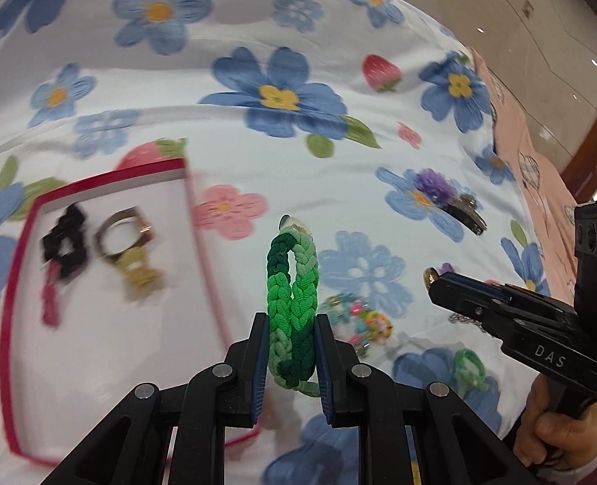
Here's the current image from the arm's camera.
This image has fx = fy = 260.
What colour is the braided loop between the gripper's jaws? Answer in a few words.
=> Light and dark green
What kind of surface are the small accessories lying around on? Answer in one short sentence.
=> They are on a white cloth printed with flowers and strawberries.
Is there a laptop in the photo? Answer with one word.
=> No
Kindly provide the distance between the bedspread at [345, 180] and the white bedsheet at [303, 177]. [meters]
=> 0.061 m
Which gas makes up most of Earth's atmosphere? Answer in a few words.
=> Nitrogen
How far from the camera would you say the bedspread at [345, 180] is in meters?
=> 0.343 m
